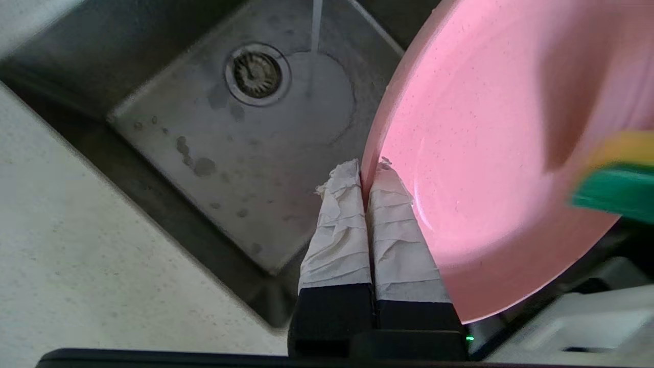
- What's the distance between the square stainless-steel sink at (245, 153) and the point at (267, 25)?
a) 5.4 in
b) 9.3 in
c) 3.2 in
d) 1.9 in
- b)
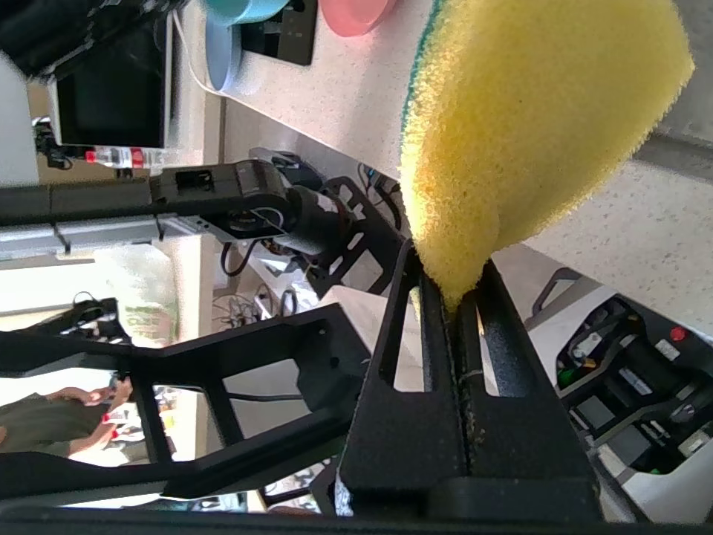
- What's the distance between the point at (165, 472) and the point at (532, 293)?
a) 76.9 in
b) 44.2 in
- b)
